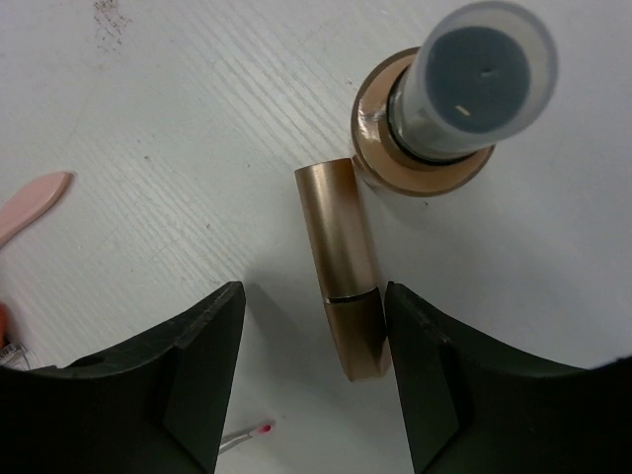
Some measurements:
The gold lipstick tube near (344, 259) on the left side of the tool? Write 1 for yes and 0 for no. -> 0
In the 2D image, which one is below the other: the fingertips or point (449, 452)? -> In the 2D image, point (449, 452) is below the fingertips.
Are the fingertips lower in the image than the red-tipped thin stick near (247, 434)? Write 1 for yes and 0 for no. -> 0.
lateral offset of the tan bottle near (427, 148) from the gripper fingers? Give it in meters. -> It's 0.021 m right.
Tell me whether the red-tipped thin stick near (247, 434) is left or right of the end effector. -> Left, judging by the image.
